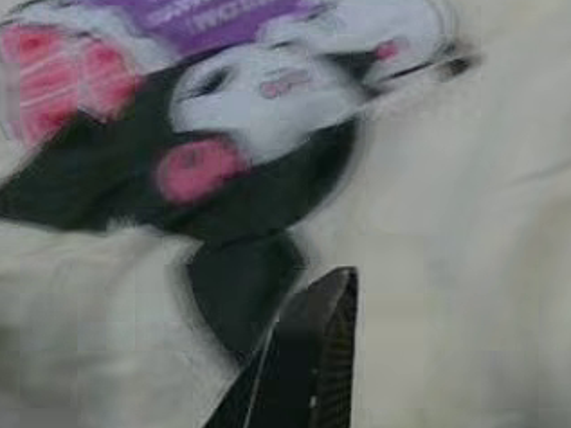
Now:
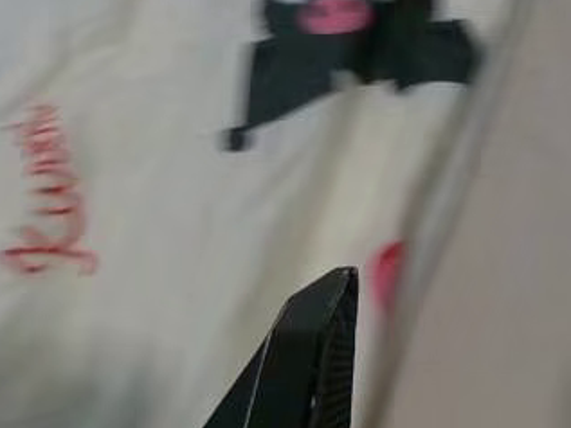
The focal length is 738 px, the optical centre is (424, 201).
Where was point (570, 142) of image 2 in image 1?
out of view
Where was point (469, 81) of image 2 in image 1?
out of view
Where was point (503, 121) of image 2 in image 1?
out of view
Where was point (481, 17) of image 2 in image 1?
out of view
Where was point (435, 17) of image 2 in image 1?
out of view
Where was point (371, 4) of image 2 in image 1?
out of view
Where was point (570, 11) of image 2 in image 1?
out of view
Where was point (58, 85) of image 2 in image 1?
out of view
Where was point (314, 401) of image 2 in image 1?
on the gripper
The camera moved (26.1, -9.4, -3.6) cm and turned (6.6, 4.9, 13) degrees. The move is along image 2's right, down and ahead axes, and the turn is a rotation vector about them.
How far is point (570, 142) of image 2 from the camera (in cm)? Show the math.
Same point in image 1: out of view, so can't triangulate
Depth ≈ 43.5 cm
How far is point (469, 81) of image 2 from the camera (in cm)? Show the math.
Same point in image 1: out of view, so can't triangulate
Depth ≈ 43.6 cm
